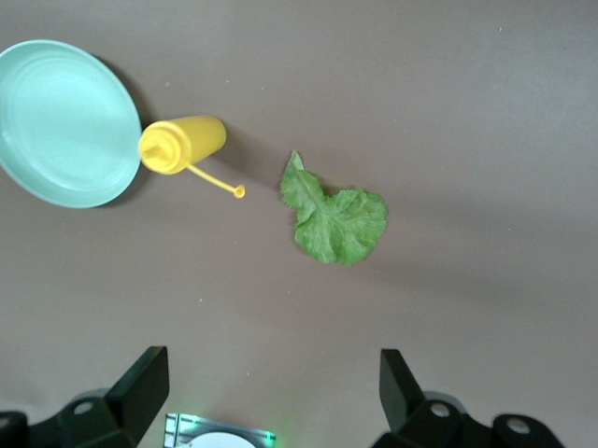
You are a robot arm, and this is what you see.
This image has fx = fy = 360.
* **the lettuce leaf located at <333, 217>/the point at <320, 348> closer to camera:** The lettuce leaf located at <333, 217>.
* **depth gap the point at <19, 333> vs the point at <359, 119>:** 141 mm.
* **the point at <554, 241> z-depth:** 484 mm.
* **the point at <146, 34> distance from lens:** 421 mm.
